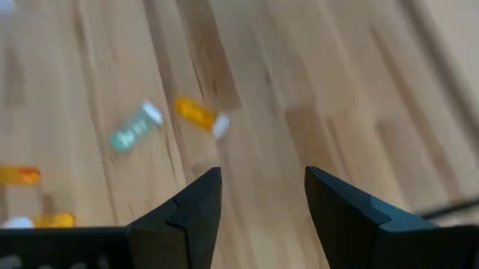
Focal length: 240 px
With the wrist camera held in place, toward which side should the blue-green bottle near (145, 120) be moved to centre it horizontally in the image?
Right

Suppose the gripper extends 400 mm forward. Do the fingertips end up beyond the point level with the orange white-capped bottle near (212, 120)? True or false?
True

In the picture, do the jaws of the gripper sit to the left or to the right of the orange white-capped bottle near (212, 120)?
Right

